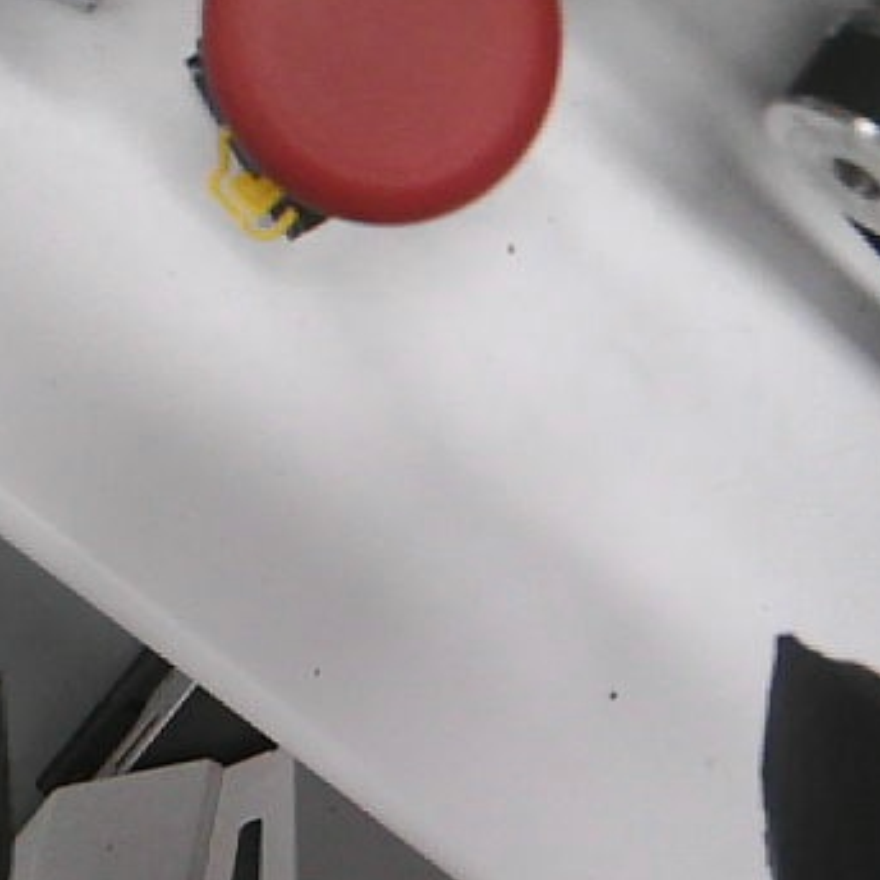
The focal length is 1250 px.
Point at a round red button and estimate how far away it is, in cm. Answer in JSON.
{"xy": [379, 37], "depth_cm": 13.0}
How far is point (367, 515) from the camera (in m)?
0.215
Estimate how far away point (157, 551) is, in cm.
21.2
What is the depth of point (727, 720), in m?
0.229
